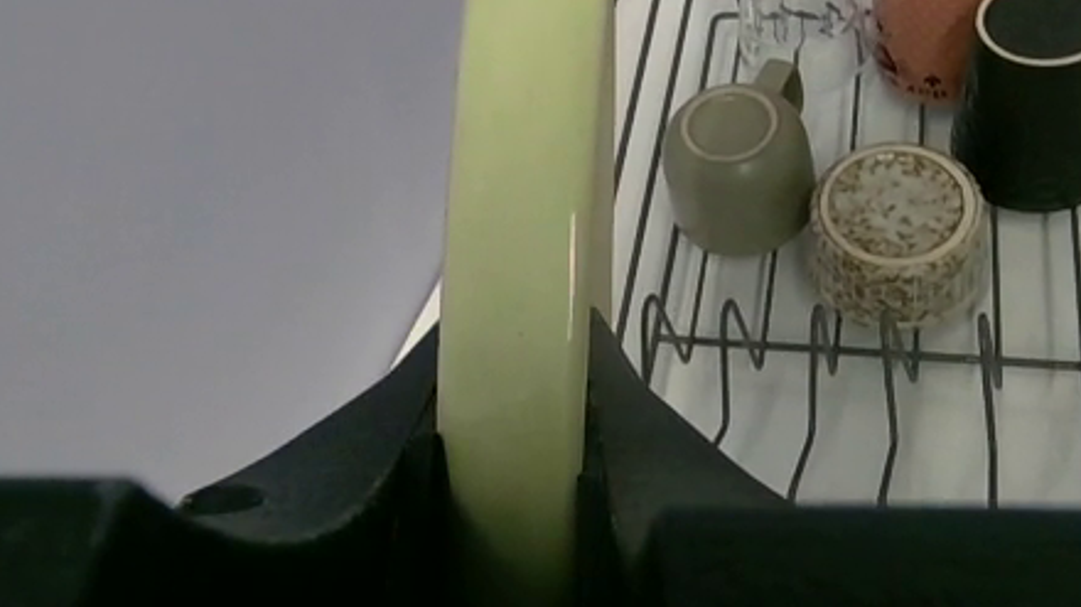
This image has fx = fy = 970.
With columns numbered from the right edge, is the column shift that would bring the speckled brown cup @ (897,251) to the centre negative or positive? -> Positive
If the speckled brown cup @ (897,251) were dragged vertically to the bottom of the photo, would the bottom-right quarter contain it? -> Yes
